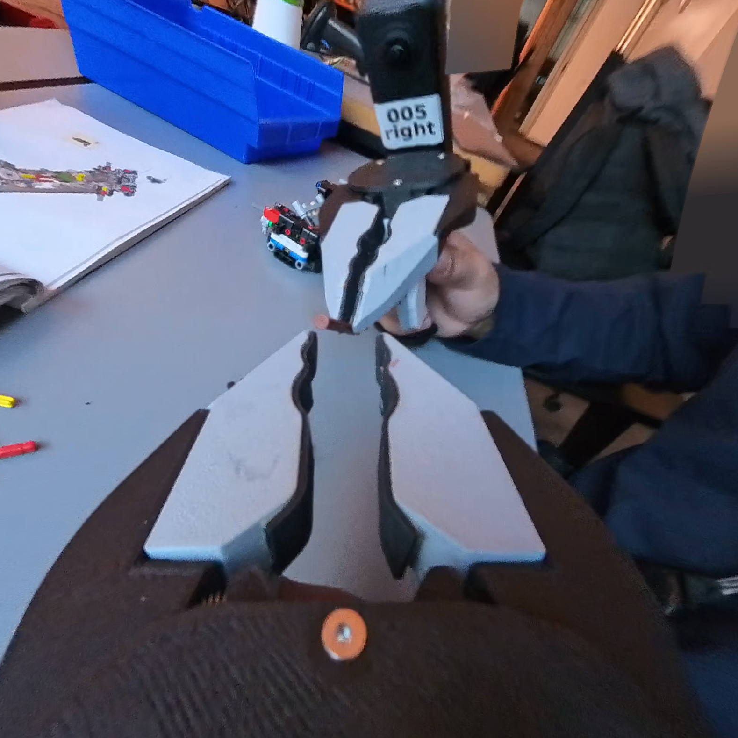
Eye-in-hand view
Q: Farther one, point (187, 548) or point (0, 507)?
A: point (0, 507)
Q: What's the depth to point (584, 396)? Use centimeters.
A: about 43.2 centimeters
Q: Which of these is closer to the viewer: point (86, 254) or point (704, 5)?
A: point (86, 254)
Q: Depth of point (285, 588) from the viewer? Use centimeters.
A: about 15.6 centimeters
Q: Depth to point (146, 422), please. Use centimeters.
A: about 18.3 centimeters
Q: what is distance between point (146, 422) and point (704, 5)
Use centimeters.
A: about 617.3 centimeters
